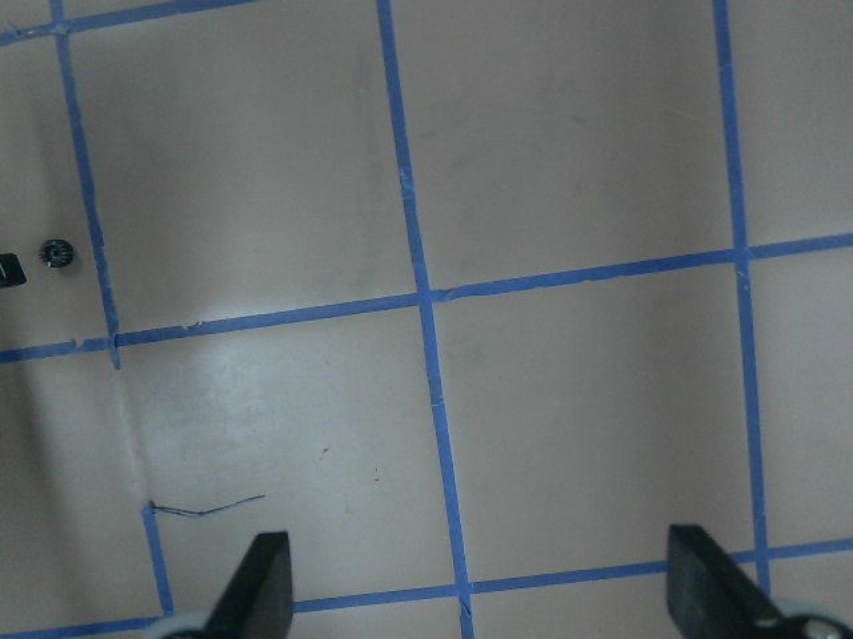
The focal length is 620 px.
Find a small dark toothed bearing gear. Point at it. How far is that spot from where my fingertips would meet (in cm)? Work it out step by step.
Where the fingertips would meet: at (474, 542), depth ~ 16.0 cm
Small dark toothed bearing gear: at (57, 253), depth ~ 48.2 cm
Ahead = object depth - fingertip depth = 48.2 - 16.0 = 32.2 cm
Right of the fingertips ~ -30.1 cm
Down from the fingertips ~ -10.9 cm
Distance = sqrt(ahead**2 + right**2 + down**2) = sqrt(32.2**2 + (-30.1)**2 + (-10.9)**2) = 45.4 cm
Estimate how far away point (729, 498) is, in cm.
48.7
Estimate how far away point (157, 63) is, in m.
0.464
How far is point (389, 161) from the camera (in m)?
0.466
